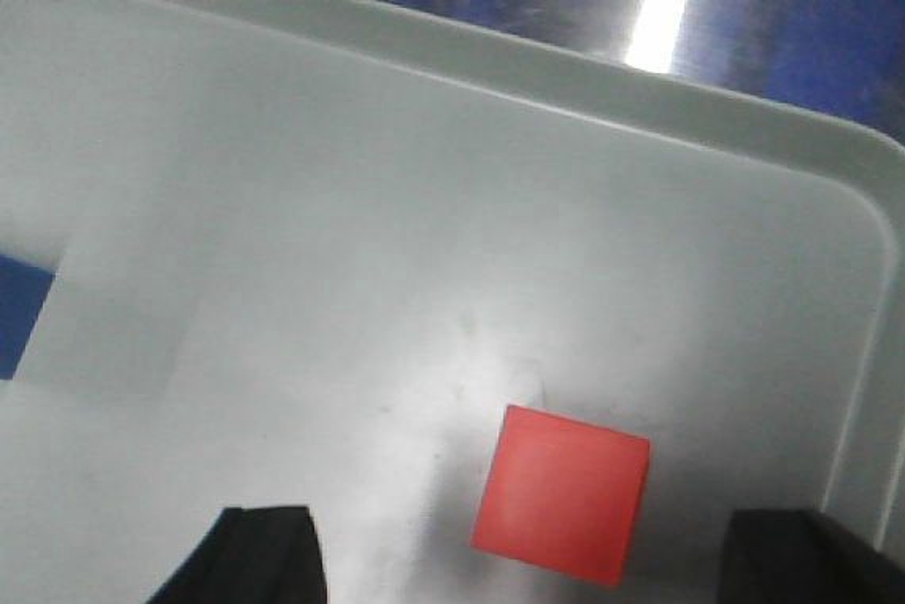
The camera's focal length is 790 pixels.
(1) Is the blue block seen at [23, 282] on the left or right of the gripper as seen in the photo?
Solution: Left
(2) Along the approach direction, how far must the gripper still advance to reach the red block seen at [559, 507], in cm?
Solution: Around 5.4 centimeters
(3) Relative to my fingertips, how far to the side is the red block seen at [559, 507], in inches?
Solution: Right 0.5 inches
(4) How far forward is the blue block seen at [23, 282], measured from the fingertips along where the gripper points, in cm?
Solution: Around 14.1 centimeters
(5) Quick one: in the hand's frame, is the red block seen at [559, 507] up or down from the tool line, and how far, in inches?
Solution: Down 1.0 inches
